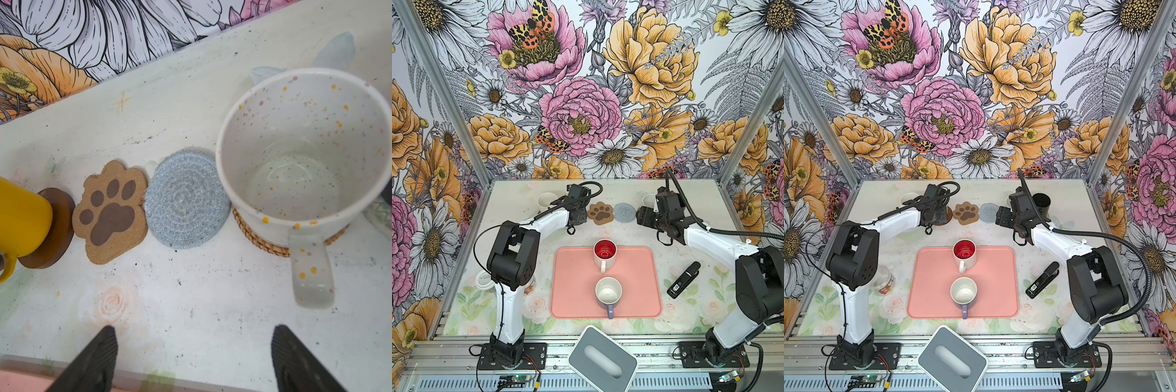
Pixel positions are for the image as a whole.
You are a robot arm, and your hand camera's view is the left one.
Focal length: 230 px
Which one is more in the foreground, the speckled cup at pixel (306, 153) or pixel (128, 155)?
the speckled cup at pixel (306, 153)
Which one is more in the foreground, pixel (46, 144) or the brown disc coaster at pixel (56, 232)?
the brown disc coaster at pixel (56, 232)
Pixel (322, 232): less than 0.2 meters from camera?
yes
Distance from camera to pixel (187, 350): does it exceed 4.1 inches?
yes
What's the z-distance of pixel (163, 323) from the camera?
roughly 221 millimeters
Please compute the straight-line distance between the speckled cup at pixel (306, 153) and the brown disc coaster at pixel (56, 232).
roughly 313 millimeters
